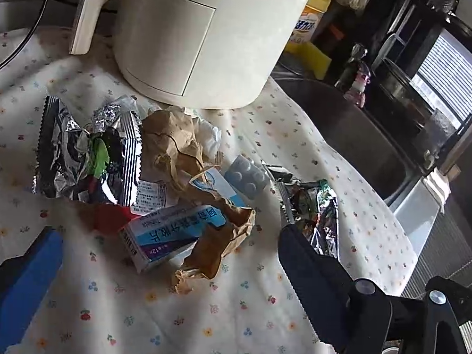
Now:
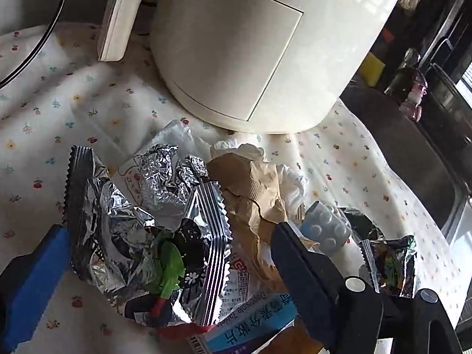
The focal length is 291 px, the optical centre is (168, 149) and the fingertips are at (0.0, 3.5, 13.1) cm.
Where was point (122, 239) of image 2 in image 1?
[74, 147]
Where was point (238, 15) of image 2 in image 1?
[169, 15]
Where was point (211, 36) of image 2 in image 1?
[150, 31]
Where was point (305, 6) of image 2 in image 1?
[220, 7]
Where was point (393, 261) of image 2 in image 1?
[307, 199]
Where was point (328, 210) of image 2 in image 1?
[247, 161]
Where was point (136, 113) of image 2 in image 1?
[95, 91]
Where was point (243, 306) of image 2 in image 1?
[164, 212]
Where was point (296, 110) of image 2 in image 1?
[225, 89]
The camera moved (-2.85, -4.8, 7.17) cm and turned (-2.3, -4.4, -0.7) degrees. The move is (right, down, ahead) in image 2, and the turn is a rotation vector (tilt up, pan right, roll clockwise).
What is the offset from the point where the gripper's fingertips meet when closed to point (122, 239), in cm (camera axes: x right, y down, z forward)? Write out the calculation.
Match in image 1: (74, 147)
Lens distortion: small
Corrected for the turn = (74, 147) rotated by (2.3, 4.4, 0.7) degrees = (98, 134)
Parallax in y = 134 − 239 = -105 px
Pixels from centre = 134 − 149 = -15 px
Depth = (focal length × move down − pixels from centre × move ahead) / parallax = (291 × (-4.8) − (-15) × 7.17) / (-105) = (-1396.8 − (-107.55)) / (-105) = -1289.25 / (-105) = 12.3 cm
Right of the camera ≈ -2.0 cm
Down from the camera ≈ 4.0 cm
Offset = (right, down, depth) − fingertips = (-2.0, 4.0, 12.3) − (0.0, 3.5, 13.1) = (-2.0, 0.5, -0.8) cm
Between the fingers? yes
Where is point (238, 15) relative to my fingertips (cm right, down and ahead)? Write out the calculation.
Match in image 1: (169, 15)
Lens distortion: too large to triangulate
Estimated depth ≈ 18.9 cm
Right of the camera ≈ 5.0 cm
Down from the camera ≈ -9.6 cm
Offset = (right, down, depth) − fingertips = (5.0, -9.6, 18.9) − (0.0, 3.5, 13.1) = (5.0, -13.1, 5.8) cm
Between the fingers? no
